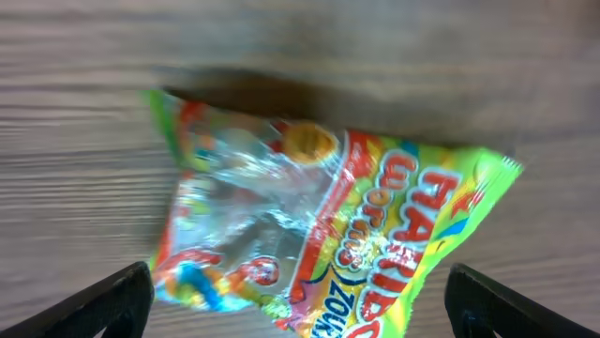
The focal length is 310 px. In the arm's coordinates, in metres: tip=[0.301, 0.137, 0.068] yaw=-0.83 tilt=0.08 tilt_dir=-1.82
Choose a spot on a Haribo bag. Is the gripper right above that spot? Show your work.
Haribo bag: pixel (327, 216)
Spot straight below the gripper: (293, 197)
Error right in the image ≈ 0.016 m
Error up in the image ≈ -0.009 m
Image right, in the arm's axes = (cos(yaw), sin(yaw)) = (cos(-0.83), sin(-0.83)) = (0.675, -0.738)
Image up, in the arm's axes = (-sin(yaw), cos(yaw)) = (0.738, 0.675)
Move = error right × image right + error up × image up = 0.016 × (0.675, -0.738) + (-0.009) × (0.738, 0.675) = (0.004, -0.018) m
New position = tip + move = (0.301, 0.137) + (0.004, -0.018) = (0.305, 0.119) m
Length of the move = √(0.004² + (-0.018)²) = 0.018 m
Lined up (within 0.02 m)? 0.018 < 0.02, so yes
